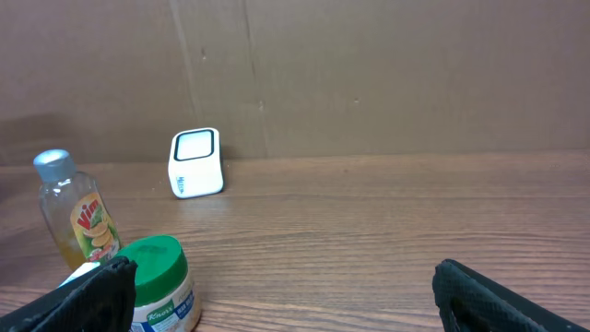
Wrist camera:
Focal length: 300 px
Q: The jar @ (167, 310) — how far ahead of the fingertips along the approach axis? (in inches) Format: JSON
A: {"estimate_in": 4.3}
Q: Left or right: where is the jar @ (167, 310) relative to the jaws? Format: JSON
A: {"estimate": "left"}
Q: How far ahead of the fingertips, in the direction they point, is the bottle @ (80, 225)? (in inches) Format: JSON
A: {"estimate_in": 7.6}
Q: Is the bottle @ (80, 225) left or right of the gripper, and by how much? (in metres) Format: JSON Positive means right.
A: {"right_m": -0.234}
